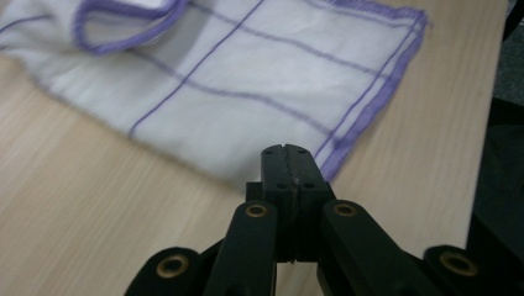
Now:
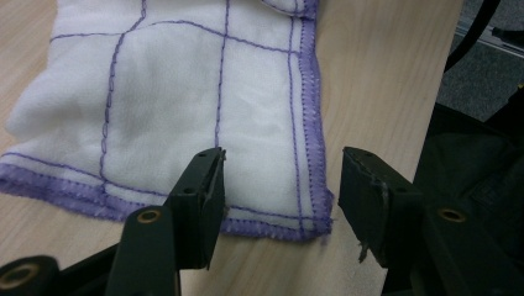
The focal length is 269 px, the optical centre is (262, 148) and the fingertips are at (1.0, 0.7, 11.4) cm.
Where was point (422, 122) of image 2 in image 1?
[478, 119]
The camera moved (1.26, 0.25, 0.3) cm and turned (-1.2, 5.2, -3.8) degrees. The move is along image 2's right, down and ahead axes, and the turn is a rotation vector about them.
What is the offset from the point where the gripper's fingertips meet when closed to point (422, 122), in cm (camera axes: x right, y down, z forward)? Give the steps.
Same point in image 1: (478, 119)
Lens distortion: small, but the shift is too small to rely on once the turn is undone
Depth by eye ~ 12.9 cm
Right of the camera = (x - centre x) * depth / focal length = (422 - 262) * 12.9 / 269 = 7.7 cm
Down from the camera = (y - centre y) * depth / focal length = (122 - 148) * 12.9 / 269 = -1.2 cm
From the fingertips = (right, down, depth) - fingertips = (7.7, -1.2, 12.9) - (1.0, 0.7, 11.4) = (6.7, -1.9, 1.5) cm
If I closed now, would that point be between the fingertips? no
